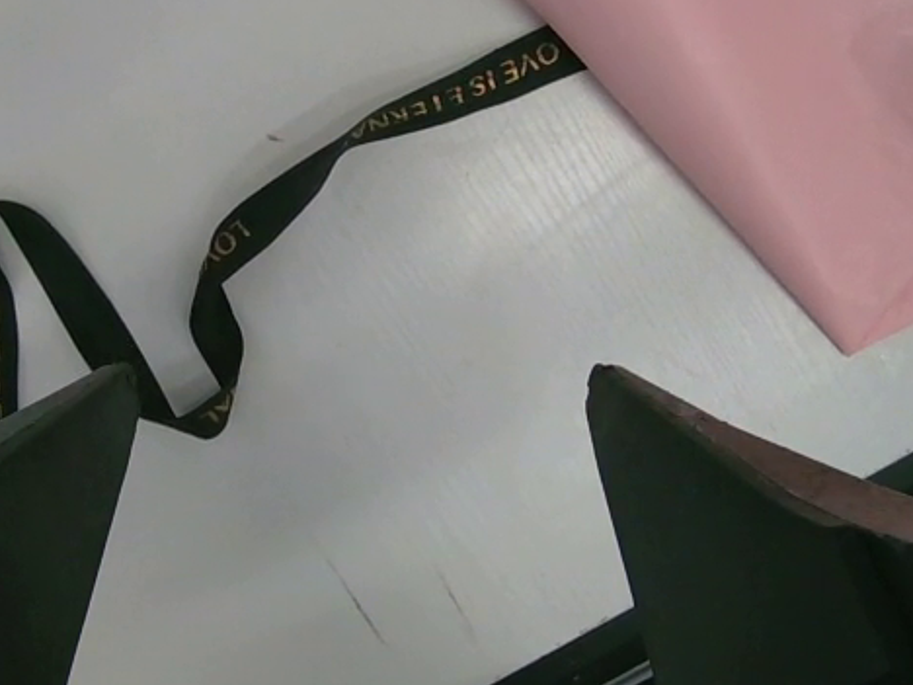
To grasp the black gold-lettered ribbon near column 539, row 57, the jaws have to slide right.
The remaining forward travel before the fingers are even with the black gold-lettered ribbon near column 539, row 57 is 207 millimeters.
